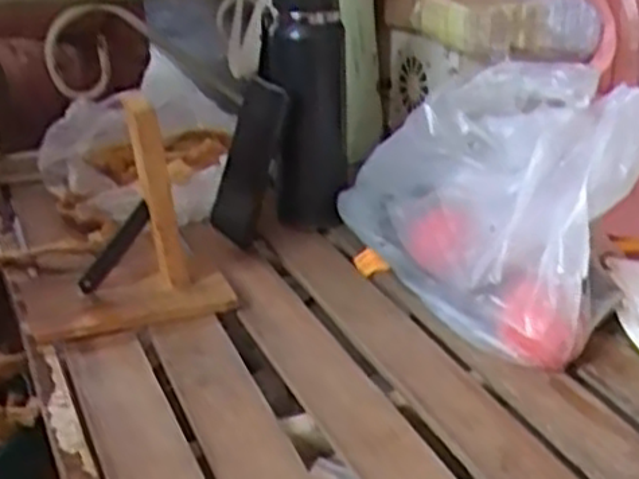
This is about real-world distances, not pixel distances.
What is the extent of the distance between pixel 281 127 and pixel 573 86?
336 millimetres

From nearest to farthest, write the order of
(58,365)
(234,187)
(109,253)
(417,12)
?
1. (58,365)
2. (109,253)
3. (234,187)
4. (417,12)

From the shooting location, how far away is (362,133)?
116.7cm

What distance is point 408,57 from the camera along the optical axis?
3.949ft

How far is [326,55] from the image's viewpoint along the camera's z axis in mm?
1021

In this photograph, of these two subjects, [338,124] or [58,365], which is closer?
[58,365]

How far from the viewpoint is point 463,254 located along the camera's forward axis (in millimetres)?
781

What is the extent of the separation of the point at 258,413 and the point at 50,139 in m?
0.721

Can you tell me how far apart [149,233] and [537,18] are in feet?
1.666

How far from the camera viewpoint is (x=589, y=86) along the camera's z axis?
757 mm

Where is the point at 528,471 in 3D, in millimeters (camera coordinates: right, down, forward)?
(145, 162, 633)

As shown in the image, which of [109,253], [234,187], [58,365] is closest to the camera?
[58,365]

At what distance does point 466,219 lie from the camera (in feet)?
2.571

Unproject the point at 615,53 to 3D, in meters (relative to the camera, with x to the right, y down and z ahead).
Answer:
(0.355, -0.224, 1.084)

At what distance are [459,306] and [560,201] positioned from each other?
0.128m

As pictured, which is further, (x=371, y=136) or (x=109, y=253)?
(x=371, y=136)

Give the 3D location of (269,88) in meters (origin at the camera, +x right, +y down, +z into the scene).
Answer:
(-0.053, -0.161, 0.975)

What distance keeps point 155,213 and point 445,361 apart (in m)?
0.306

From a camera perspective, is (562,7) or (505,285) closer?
(505,285)

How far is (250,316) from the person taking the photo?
833 millimetres

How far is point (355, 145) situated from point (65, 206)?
0.354 metres

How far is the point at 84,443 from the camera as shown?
2.122ft

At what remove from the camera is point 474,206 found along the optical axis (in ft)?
2.548
